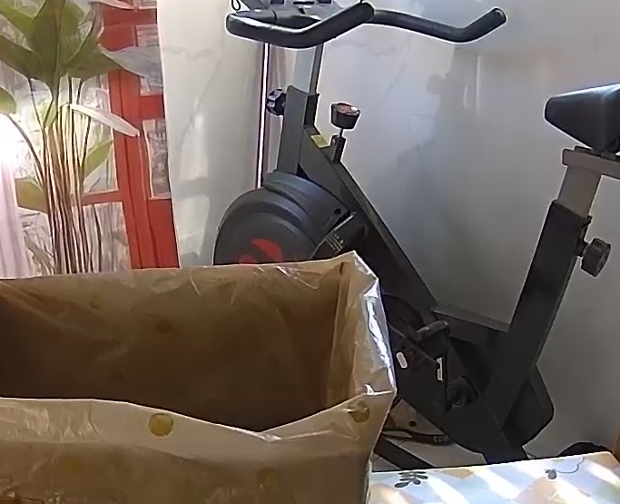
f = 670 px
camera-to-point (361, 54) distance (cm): 150
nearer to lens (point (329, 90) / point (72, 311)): point (72, 311)
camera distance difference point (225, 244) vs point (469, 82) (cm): 22
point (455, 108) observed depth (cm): 136
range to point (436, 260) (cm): 149
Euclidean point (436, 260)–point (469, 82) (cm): 40
